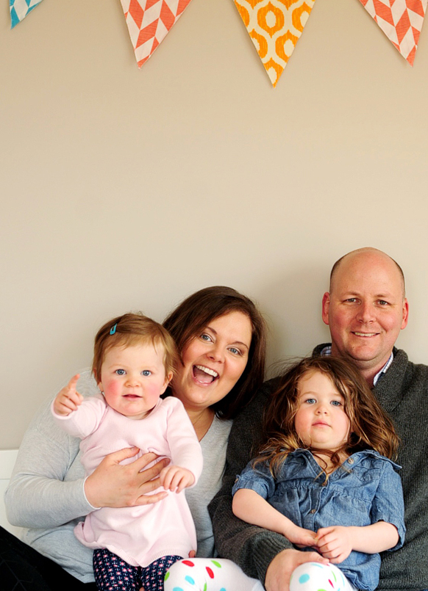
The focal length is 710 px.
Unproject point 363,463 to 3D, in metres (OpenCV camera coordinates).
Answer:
(0.36, 0.40, 1.67)

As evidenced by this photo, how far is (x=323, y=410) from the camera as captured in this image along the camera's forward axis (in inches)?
67.0

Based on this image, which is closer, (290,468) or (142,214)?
(290,468)

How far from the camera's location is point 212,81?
2.22 m

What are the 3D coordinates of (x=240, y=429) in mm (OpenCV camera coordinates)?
(74, 365, 1929)

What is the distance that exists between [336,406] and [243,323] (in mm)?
353

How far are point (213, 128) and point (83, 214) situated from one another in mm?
486

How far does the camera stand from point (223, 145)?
2209 mm

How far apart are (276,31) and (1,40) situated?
2.84ft

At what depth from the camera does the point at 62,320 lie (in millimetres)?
2237

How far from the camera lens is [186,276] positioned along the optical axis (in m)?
2.22

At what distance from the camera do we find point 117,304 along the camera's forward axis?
2.23 metres

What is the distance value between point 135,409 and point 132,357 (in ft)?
0.41

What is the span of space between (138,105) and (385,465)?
1316 millimetres

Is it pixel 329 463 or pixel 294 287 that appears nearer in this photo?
pixel 329 463

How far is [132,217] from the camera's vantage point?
222 cm

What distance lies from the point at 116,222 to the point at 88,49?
553 millimetres

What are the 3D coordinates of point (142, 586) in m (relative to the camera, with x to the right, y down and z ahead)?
(-0.16, 0.67, 1.65)

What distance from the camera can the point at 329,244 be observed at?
2.19 meters

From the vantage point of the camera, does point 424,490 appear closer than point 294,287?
Yes

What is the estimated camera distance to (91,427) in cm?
170
